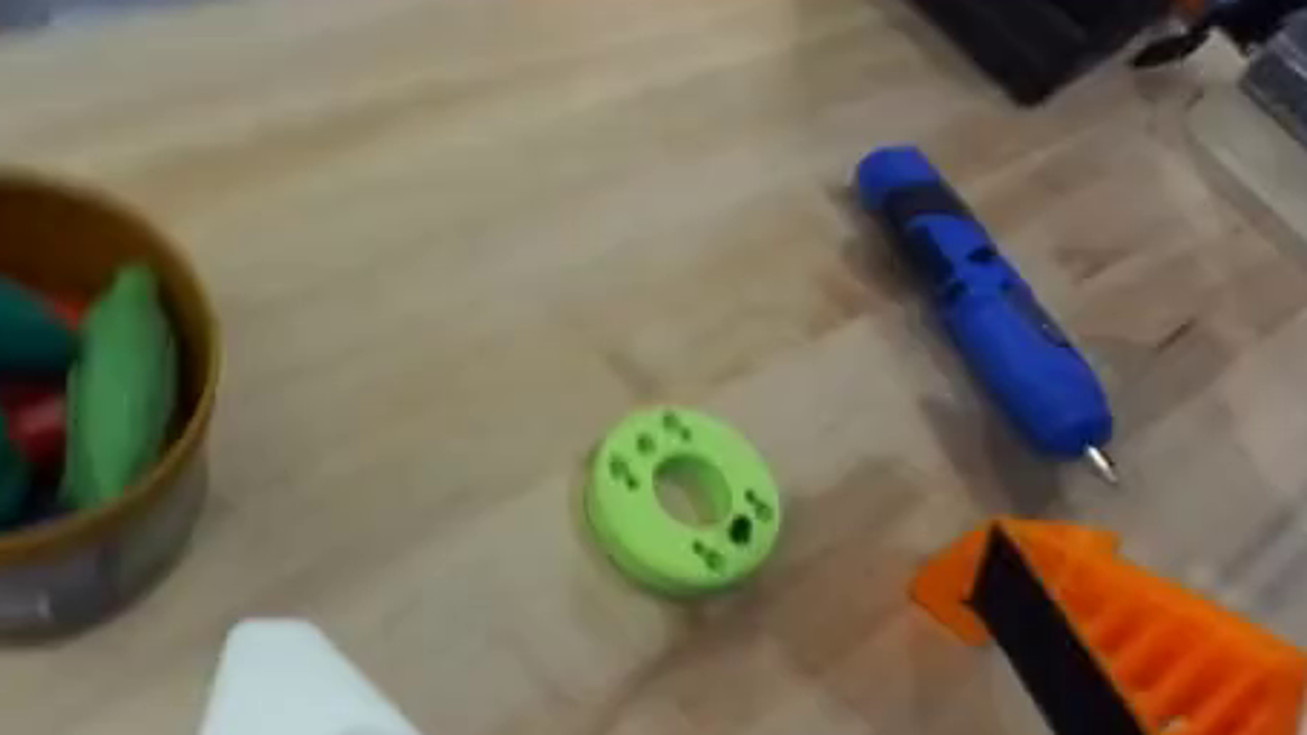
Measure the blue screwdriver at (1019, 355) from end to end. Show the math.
Actual size ≈ 22.5 cm
Edge pixels: (868, 156), (1116, 483)
Apparent size = √((1116 − 868)² + (483 − 156)²) = 410 px
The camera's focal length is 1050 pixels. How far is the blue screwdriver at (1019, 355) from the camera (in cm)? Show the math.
Distance = focal length × actual size / apparent size = 1050 × 22.5 / 410 = 57.6 cm
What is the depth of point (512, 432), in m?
0.48
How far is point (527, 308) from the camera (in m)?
0.52
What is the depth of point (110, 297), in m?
0.35
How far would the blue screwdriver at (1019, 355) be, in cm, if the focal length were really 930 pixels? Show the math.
Distance = focal length × actual size / apparent size = 930 × 22.5 / 410 = 51.0 cm
